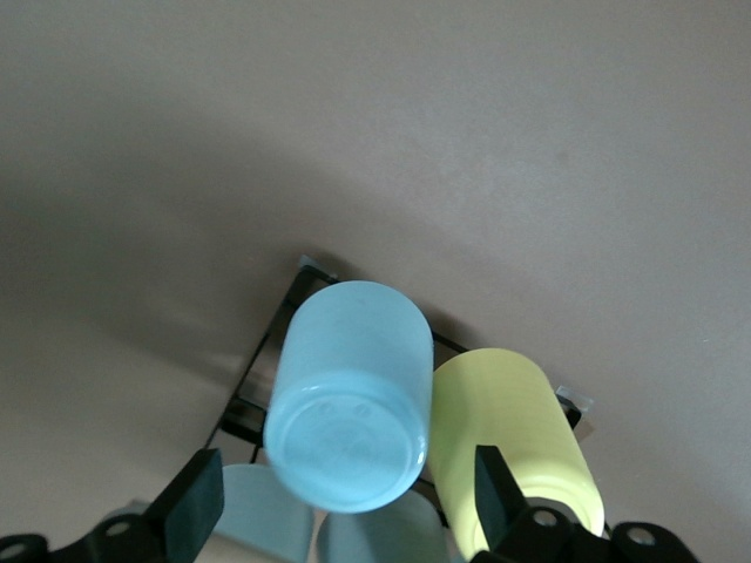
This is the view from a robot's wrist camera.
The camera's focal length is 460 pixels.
Q1. Say the depth of the smooth light blue cup.
Options: 51 mm | 168 mm | 93 mm | 303 mm
A1. 168 mm

Q2. Looking at the picture, what's the actual width of the smooth light blue cup?
Options: 44 mm | 63 mm | 91 mm
A2. 63 mm

Q3. Looking at this picture, how long is the smooth light blue cup?
Options: 102 mm | 63 mm
A3. 102 mm

